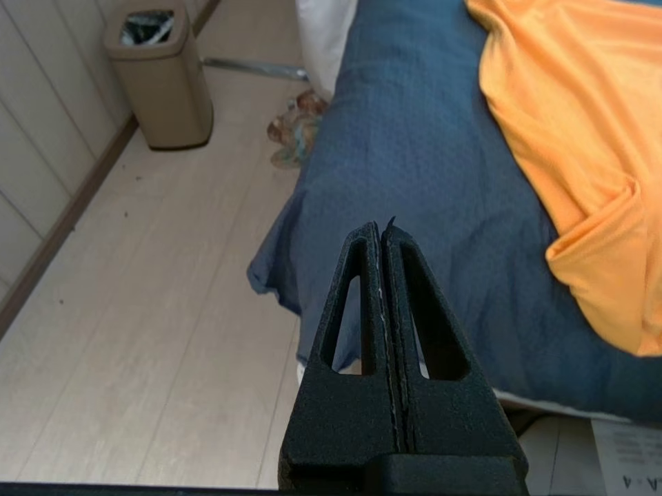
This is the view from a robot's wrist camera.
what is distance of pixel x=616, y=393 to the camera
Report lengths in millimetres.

~437 mm.

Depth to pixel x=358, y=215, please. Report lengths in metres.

~0.383 m.

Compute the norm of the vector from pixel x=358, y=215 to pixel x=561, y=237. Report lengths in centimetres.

~16.2 cm.

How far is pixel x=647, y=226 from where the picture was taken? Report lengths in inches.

~13.0 in.

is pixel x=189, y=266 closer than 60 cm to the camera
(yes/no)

No.

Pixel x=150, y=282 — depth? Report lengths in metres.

~1.047 m.

